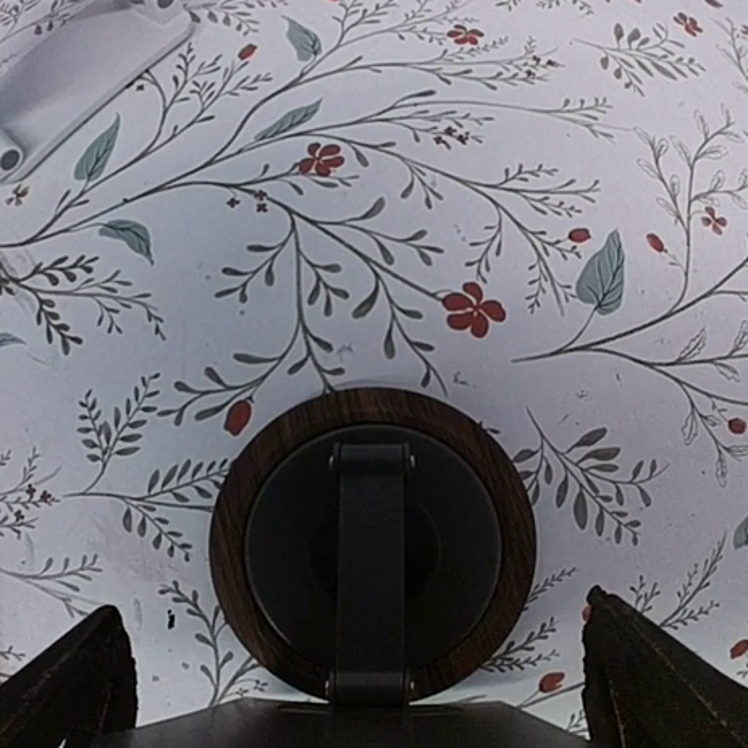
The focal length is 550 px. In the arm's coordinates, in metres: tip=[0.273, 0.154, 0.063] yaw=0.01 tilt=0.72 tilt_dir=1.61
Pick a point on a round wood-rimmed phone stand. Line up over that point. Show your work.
Round wood-rimmed phone stand: at (375, 545)
Going straight down, the gripper lands at: (361, 615)
Gap right in the picture ~ 0.004 m
Gap up in the picture ~ 0.016 m
Picture right, in the arm's axes = (cos(yaw), sin(yaw)) = (cos(0.01), sin(0.01)) = (1.000, 0.010)
Picture up, in the arm's axes = (-sin(yaw), cos(yaw)) = (-0.010, 1.000)
Move = gap right * picture right + gap up * picture up = 0.004 * (1.000, 0.010) + 0.016 * (-0.010, 1.000) = (0.004, 0.016) m
Target = tip + move = (0.273, 0.154) + (0.004, 0.016) = (0.277, 0.170) m
Distance to move = sqrt(0.004**2 + 0.016**2) = 0.016 m
Lined up to begin with (within 0.02 m)? 0.016 < 0.02, so yes
